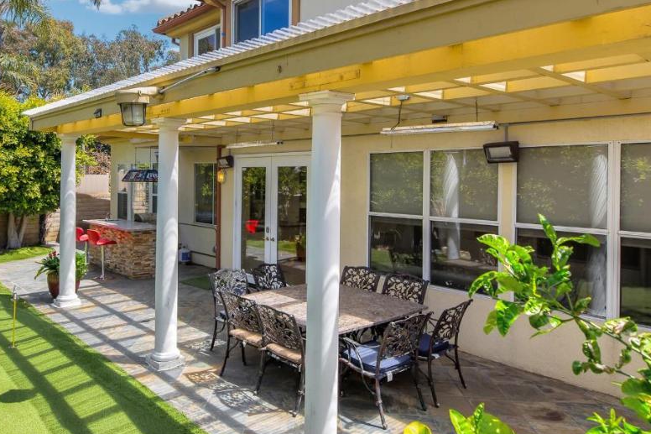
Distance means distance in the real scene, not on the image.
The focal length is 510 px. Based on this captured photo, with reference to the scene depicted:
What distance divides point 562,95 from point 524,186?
1.40 m

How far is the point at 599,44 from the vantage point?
2.89 metres

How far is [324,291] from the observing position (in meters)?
4.52

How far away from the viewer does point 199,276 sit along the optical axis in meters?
12.4

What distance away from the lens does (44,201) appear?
1469 centimetres

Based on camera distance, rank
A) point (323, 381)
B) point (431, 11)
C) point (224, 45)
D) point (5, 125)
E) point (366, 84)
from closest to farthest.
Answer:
1. point (431, 11)
2. point (366, 84)
3. point (323, 381)
4. point (224, 45)
5. point (5, 125)

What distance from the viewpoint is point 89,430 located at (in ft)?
16.7

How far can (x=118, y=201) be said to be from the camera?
16.1m

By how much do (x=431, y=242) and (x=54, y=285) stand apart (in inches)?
282

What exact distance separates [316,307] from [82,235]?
8707 mm

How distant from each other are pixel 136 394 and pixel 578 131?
6.22 metres

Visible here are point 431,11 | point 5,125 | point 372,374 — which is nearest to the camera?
point 431,11

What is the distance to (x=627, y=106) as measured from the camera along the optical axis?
20.6 feet

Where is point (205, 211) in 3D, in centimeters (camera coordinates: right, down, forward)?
(-332, -15, 1365)

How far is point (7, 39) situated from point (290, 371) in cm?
3072

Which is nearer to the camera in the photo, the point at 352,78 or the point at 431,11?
the point at 431,11

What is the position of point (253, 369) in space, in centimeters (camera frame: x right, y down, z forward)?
(-98, 200, 689)

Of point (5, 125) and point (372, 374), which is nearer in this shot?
point (372, 374)

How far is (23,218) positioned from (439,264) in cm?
1351

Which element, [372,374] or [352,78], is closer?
[352,78]

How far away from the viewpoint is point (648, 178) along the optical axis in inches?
251

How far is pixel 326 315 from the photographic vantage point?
4546mm

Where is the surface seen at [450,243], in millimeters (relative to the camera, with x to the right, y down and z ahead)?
(1832, 362, 8042)
